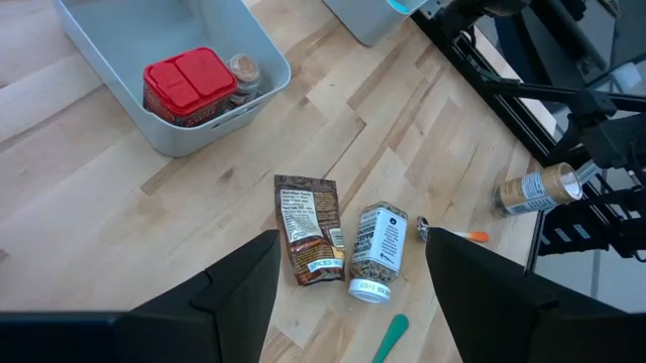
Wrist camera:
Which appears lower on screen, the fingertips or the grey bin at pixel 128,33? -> the fingertips
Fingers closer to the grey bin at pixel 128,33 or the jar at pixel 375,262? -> the jar
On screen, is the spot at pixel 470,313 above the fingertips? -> no
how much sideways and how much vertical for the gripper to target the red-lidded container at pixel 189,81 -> left 12.0 cm, then up 4.4 cm
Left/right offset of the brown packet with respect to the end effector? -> left 3.0 cm
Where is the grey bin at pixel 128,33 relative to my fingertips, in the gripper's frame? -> left 21.6 cm, then up 8.8 cm, then forward 27.1 cm
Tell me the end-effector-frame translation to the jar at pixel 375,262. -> right 4.2 cm, then down 14.1 cm, then forward 20.1 cm
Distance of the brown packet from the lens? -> 36.2 cm
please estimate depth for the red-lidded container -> 26.0 cm
